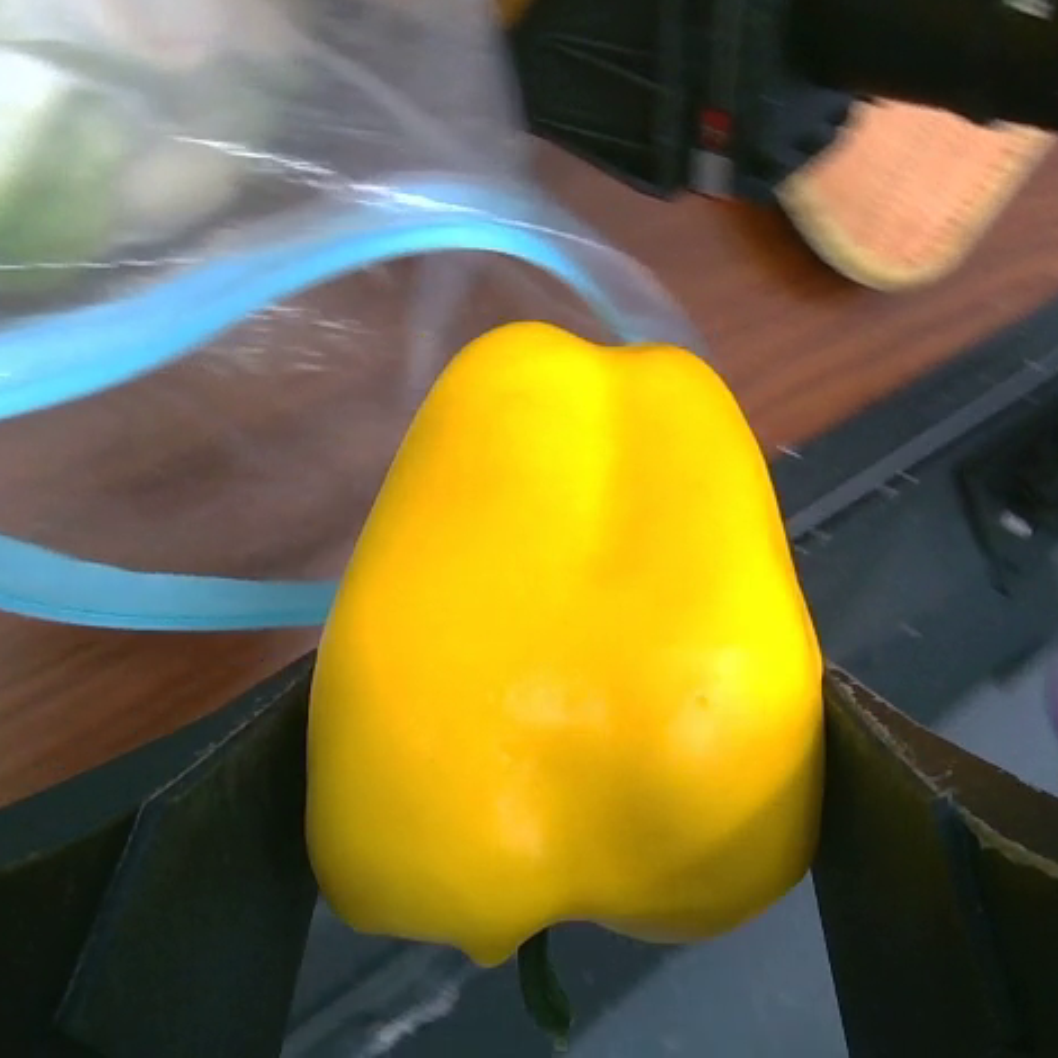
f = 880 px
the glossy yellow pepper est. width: 6.2cm.
